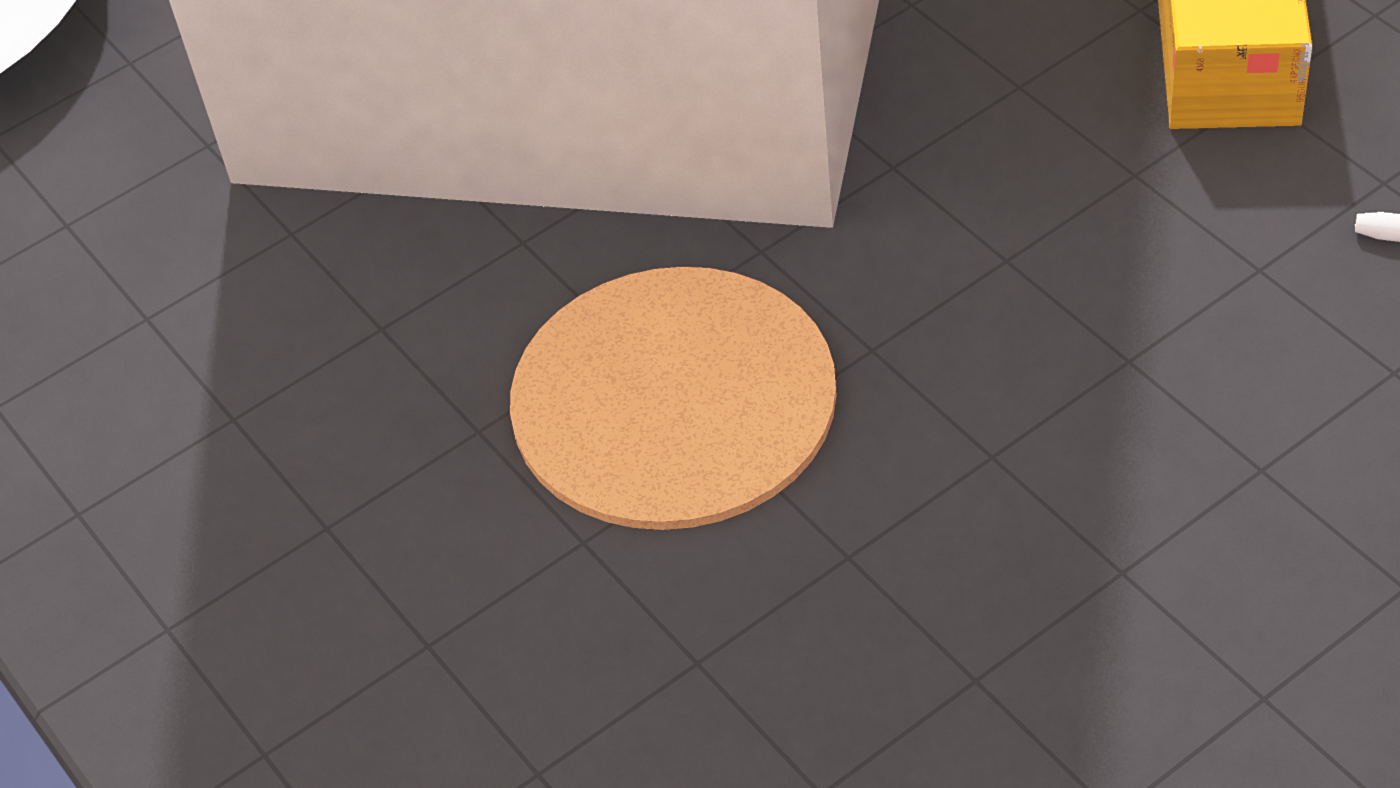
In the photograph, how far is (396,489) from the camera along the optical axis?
0.734m

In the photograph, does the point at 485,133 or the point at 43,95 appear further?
the point at 43,95

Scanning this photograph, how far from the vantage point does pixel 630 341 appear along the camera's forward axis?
75.7 cm

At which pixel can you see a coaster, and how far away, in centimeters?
(673,398), 74.2 centimeters

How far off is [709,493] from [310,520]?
117mm

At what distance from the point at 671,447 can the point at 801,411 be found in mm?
40

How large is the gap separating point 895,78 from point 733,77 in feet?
0.328

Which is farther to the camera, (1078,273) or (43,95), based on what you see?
(43,95)

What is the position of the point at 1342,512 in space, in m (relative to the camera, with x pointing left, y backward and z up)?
(-0.180, -0.699, -0.033)

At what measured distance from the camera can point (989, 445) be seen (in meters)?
0.725

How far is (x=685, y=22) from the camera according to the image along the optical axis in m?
0.727

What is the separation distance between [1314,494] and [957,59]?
8.09 inches

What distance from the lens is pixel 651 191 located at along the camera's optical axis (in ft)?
2.581

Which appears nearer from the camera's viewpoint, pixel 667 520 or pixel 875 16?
pixel 667 520

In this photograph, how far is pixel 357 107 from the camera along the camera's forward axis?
0.781 m

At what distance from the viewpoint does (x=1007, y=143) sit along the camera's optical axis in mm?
801

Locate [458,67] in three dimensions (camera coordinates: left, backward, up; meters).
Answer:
(0.073, -0.759, 0.099)

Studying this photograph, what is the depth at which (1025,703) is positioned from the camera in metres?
0.669
